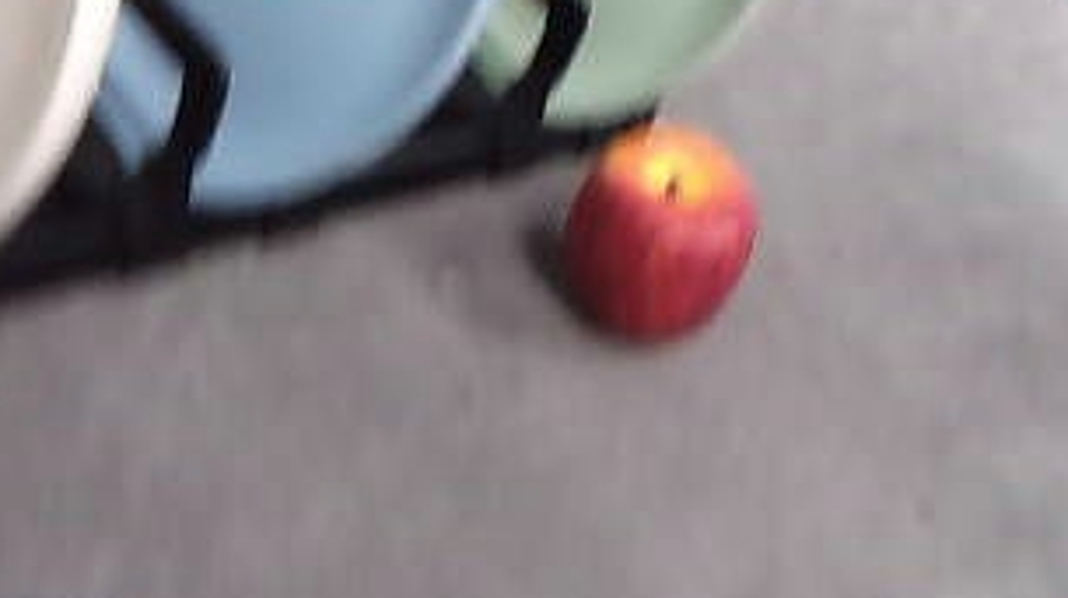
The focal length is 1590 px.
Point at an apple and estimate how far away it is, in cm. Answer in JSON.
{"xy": [660, 236], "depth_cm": 56.4}
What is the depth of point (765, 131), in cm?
75.8
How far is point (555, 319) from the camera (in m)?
0.600
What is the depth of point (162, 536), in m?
0.461
